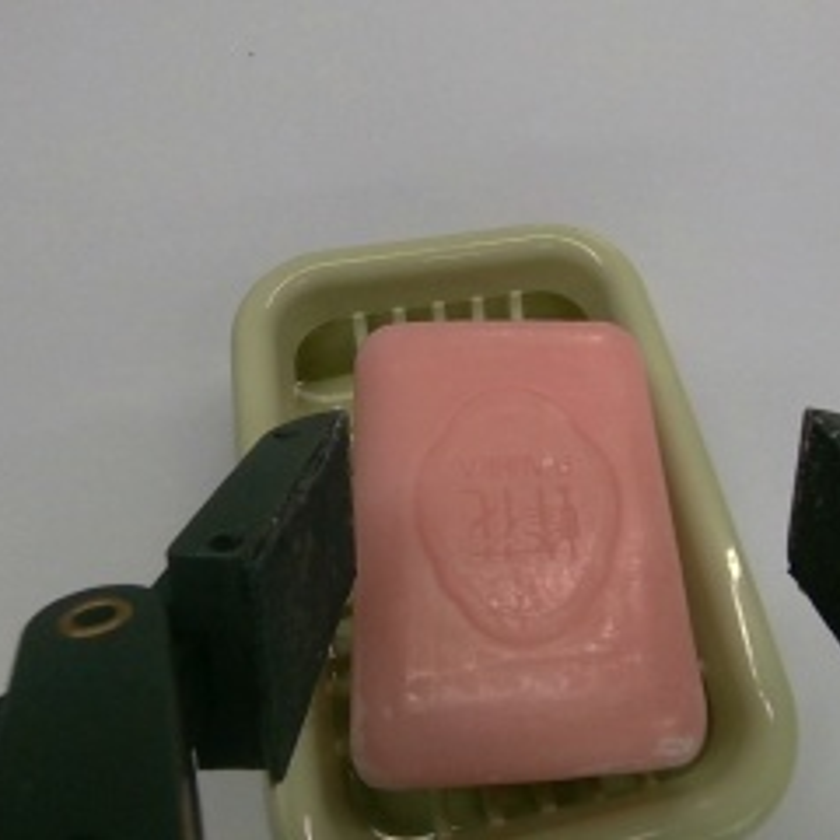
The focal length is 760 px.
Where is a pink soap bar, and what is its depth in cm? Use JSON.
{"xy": [526, 666], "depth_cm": 11.1}
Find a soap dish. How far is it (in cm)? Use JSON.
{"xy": [540, 271], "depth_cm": 16.7}
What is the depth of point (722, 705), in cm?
12.8
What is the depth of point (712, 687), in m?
0.130
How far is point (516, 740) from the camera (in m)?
0.109
